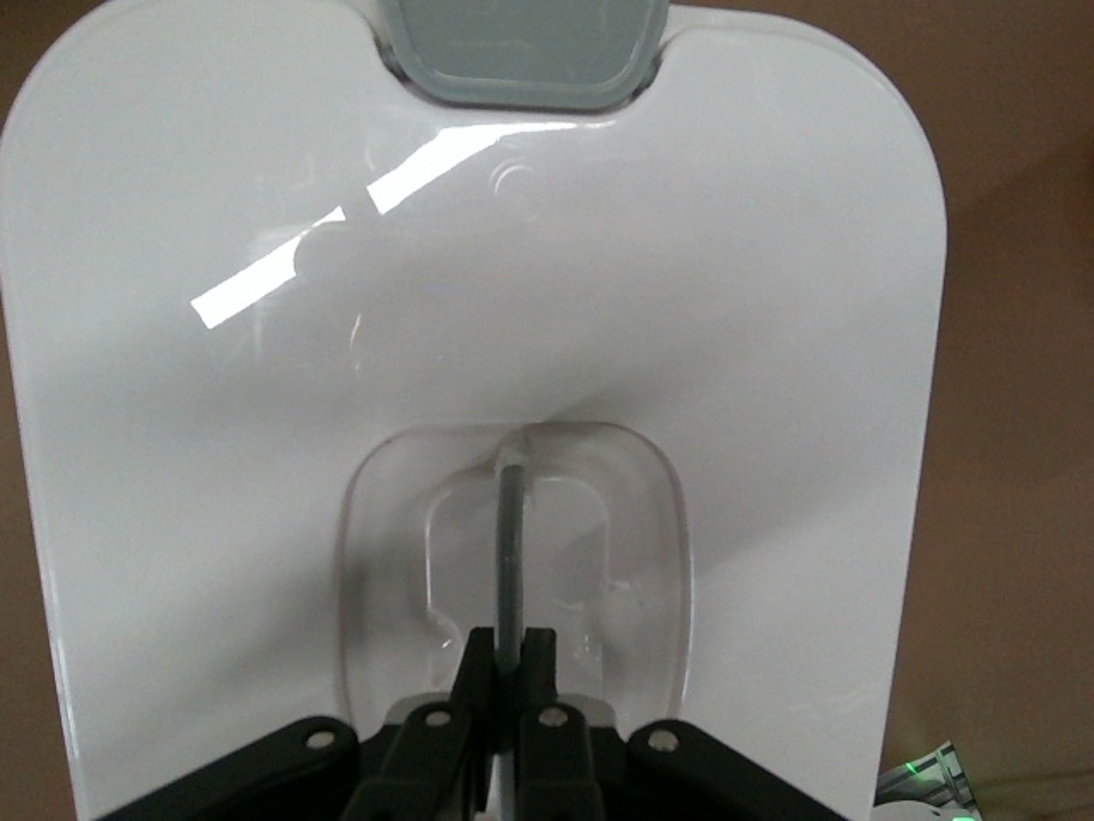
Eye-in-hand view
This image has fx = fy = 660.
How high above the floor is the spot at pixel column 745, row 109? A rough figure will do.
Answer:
11 in
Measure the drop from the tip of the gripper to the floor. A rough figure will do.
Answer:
12 in
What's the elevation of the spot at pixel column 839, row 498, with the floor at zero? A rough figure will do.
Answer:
11 in
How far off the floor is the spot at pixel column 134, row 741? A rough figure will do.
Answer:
11 in
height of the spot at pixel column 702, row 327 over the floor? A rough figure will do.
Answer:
11 in
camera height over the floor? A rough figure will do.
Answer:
17 in
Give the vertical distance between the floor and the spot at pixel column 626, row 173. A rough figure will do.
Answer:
11 in
